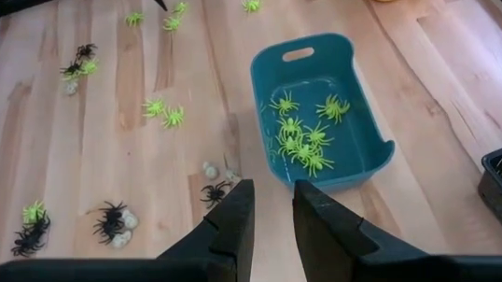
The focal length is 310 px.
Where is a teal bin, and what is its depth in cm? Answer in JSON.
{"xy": [313, 77], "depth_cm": 34.4}
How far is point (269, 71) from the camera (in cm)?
32.8
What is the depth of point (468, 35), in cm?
34.1
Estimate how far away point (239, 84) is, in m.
0.372
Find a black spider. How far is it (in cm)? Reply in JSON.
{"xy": [27, 244], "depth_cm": 32.6}
